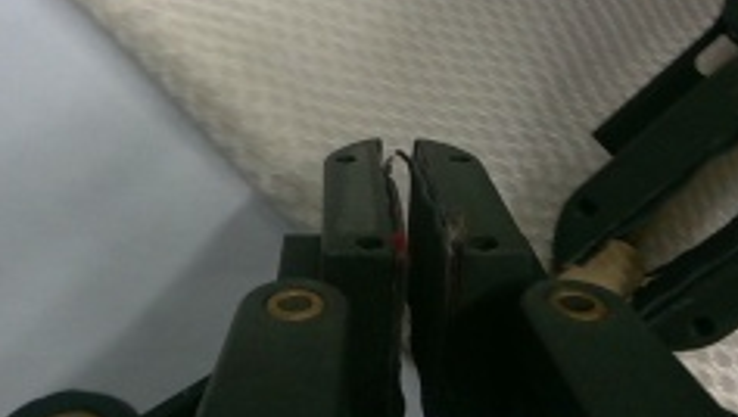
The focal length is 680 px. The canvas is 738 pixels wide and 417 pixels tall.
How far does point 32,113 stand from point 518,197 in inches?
3.49

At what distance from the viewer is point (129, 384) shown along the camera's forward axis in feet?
0.34

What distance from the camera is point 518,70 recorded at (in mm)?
143

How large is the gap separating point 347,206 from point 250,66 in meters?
0.06

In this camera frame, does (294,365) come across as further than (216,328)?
No

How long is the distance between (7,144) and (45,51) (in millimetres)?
20

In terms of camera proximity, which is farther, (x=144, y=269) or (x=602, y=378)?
(x=144, y=269)

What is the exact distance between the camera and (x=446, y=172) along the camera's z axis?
0.09 metres

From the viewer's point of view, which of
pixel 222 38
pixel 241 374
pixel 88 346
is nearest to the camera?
pixel 241 374

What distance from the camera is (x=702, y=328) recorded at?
10.9 centimetres

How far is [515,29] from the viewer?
14.7cm

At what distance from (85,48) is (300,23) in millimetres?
41

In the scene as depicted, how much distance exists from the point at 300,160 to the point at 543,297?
0.207 ft

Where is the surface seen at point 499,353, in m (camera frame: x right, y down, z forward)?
(0.013, 0.015, 0.071)

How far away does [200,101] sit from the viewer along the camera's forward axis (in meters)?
0.12

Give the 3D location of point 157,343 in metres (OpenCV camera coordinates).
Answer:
(-0.034, 0.022, 0.107)

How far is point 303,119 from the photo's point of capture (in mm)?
125

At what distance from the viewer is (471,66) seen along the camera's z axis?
0.14 m

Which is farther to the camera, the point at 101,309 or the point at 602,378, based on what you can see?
the point at 101,309

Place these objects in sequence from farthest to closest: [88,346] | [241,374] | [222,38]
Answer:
[222,38] → [88,346] → [241,374]

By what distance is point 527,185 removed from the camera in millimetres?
131

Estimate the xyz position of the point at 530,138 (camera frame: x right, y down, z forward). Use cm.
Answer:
(3.2, -1.4, 13.6)

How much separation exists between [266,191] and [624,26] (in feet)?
0.31
